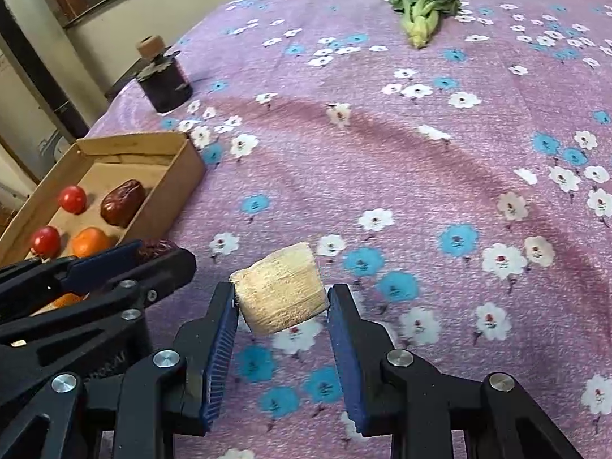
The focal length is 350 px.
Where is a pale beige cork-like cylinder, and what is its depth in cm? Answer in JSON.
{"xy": [281, 289], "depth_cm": 11.4}
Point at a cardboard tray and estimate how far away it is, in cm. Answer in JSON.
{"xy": [134, 159], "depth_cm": 34.5}
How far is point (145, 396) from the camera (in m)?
0.064
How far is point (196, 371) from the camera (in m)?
0.075
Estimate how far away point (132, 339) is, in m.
0.098
